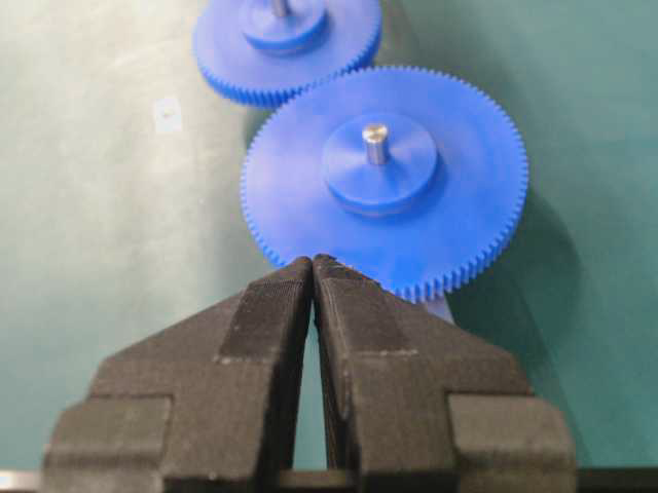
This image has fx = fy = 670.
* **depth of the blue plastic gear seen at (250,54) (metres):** 0.404
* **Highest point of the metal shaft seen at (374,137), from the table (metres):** 0.080
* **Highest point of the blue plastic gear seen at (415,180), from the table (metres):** 0.077
